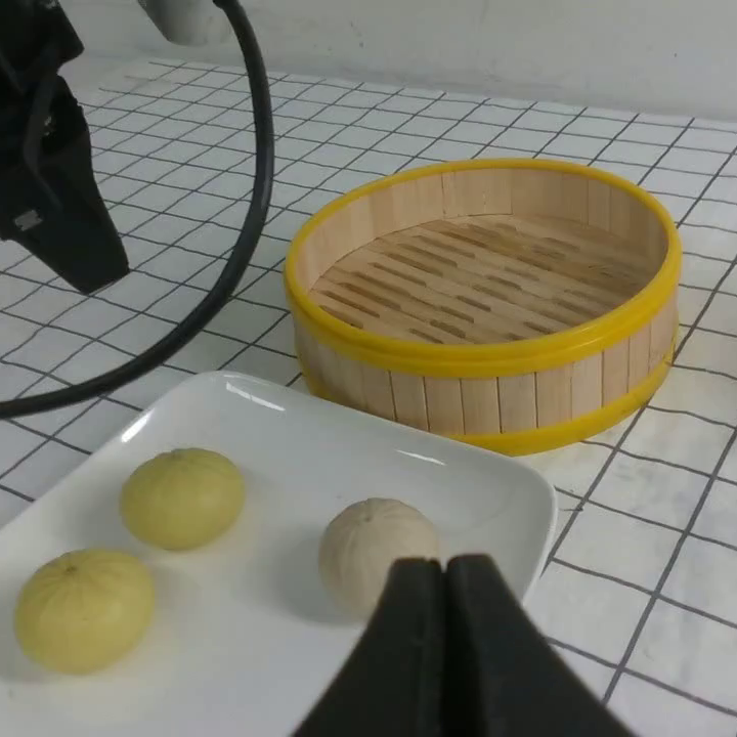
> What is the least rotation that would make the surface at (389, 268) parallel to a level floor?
around 13 deg
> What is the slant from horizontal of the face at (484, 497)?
around 26 deg
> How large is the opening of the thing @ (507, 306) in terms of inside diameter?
around 8 in
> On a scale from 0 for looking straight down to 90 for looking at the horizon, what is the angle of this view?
around 56 deg
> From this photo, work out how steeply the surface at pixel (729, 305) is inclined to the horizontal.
around 0 deg
